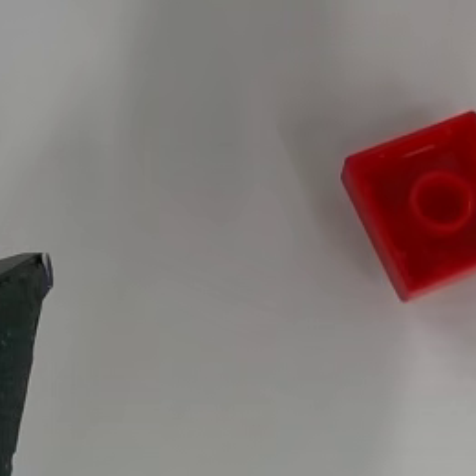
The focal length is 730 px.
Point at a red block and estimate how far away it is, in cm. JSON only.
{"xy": [442, 205], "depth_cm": 15.7}
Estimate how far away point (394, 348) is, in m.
0.157
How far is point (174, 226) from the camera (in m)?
0.168
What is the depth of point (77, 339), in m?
0.155
